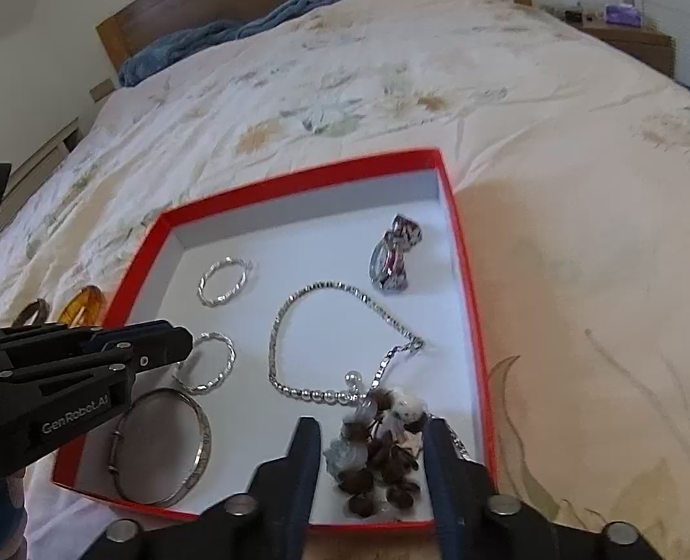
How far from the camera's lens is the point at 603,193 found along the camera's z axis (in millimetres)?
201

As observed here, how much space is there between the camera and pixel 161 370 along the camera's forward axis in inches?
8.73

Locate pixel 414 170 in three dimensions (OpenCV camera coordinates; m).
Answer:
(0.043, -0.070, 0.243)

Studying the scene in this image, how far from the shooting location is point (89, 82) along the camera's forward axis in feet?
5.400

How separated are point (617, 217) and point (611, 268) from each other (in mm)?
43

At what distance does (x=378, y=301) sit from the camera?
21.0cm

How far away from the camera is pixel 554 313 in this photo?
163 millimetres

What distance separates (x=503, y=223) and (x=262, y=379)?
156 mm

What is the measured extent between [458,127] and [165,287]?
0.874 feet

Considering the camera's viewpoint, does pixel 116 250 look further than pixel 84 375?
Yes

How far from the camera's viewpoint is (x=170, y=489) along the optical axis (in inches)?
6.50

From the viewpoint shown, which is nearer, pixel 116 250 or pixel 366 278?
pixel 366 278

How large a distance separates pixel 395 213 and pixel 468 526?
209 millimetres

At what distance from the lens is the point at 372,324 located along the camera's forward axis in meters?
0.201

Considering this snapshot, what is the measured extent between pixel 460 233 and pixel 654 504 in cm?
14.4

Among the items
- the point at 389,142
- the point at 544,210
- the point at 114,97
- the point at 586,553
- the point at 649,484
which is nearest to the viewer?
the point at 586,553

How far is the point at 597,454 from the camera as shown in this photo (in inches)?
4.62

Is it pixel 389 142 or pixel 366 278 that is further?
pixel 389 142

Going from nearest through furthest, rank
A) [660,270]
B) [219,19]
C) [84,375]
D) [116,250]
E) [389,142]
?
[84,375]
[660,270]
[389,142]
[116,250]
[219,19]

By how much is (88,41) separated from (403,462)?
2.313 m

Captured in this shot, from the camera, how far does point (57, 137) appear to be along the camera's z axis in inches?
66.32

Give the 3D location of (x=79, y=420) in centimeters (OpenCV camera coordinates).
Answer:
(-9.7, 4.7, 11.3)

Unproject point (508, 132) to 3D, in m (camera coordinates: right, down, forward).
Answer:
(0.127, -0.121, 0.284)
